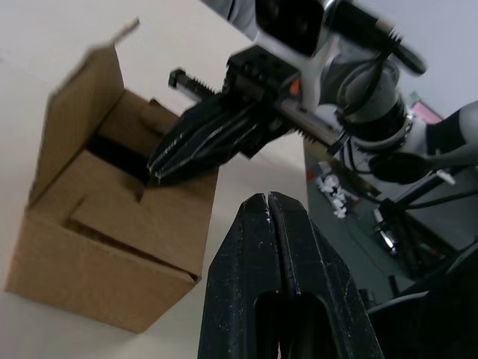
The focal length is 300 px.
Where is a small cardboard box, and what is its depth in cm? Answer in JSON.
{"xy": [112, 242], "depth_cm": 10.9}
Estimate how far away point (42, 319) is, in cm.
12.7
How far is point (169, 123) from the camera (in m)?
0.159
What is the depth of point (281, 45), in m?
0.162
